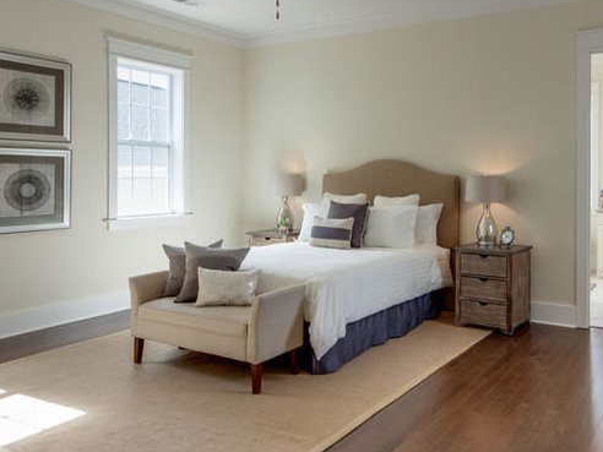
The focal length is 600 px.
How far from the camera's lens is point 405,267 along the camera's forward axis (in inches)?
185

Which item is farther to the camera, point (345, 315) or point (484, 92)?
point (484, 92)

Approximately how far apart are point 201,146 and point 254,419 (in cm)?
394

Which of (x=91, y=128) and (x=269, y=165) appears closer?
(x=91, y=128)

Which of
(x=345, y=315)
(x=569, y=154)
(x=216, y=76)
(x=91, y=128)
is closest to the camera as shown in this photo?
(x=345, y=315)

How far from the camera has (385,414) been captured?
3.30m

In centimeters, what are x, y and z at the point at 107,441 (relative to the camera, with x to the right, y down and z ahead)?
(-90, 102, 315)

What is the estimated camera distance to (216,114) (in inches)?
267

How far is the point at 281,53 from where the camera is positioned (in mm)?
6711

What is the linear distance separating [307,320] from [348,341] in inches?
15.7

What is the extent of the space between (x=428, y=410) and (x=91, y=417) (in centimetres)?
179

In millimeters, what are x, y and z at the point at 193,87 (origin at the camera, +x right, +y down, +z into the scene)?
(-1116, -1488, 6497)

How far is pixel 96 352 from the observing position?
4.61 metres

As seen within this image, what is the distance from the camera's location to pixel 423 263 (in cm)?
493

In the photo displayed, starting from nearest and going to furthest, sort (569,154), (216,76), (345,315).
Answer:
(345,315) < (569,154) < (216,76)

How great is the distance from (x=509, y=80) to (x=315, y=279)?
8.73 ft

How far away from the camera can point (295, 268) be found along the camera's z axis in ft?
13.7

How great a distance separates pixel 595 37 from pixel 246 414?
3897mm

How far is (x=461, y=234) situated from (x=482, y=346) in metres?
1.29

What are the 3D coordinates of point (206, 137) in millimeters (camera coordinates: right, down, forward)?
(-997, -982, 6700)

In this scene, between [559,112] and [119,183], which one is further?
[119,183]

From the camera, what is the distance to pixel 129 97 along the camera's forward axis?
5996mm

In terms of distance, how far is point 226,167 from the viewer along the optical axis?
6966 mm
